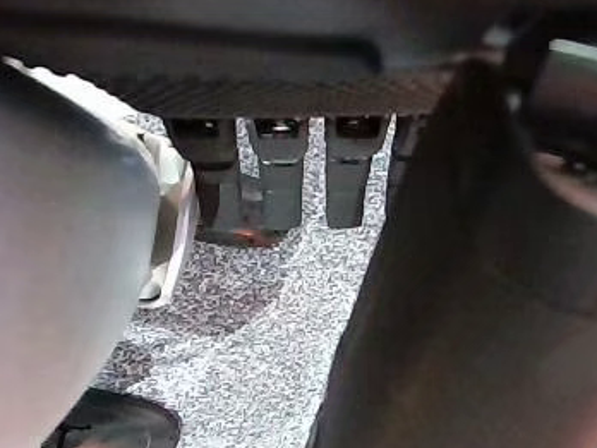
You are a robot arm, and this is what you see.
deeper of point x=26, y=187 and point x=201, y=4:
point x=26, y=187
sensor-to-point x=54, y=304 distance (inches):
3
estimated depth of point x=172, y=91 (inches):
3
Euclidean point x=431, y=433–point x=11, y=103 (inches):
3
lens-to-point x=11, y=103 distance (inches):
3
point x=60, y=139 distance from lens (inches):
3
